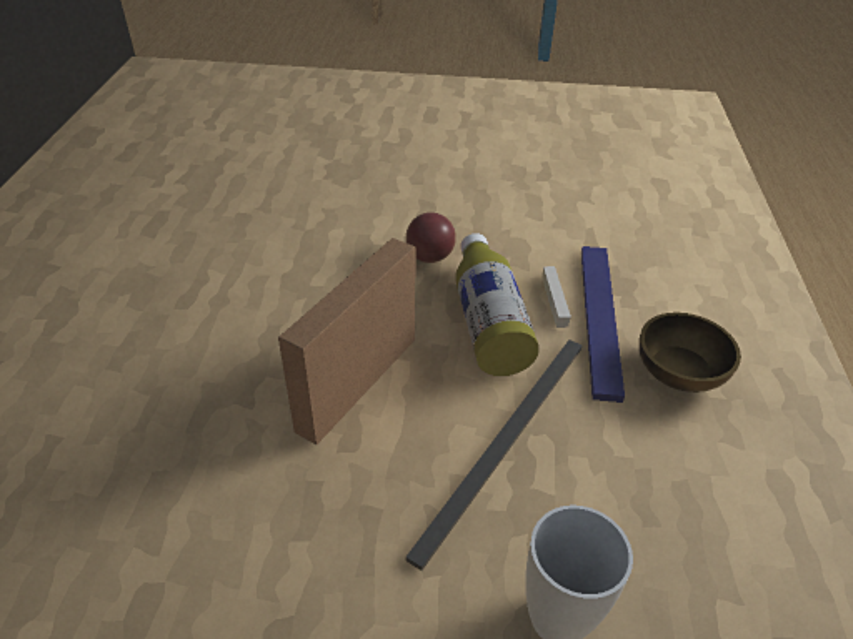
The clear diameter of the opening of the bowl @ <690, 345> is 0.084 m.
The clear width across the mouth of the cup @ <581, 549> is 0.058 m.
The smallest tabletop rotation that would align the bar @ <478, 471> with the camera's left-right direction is 56 deg.
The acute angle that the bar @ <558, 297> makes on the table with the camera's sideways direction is 86 deg.
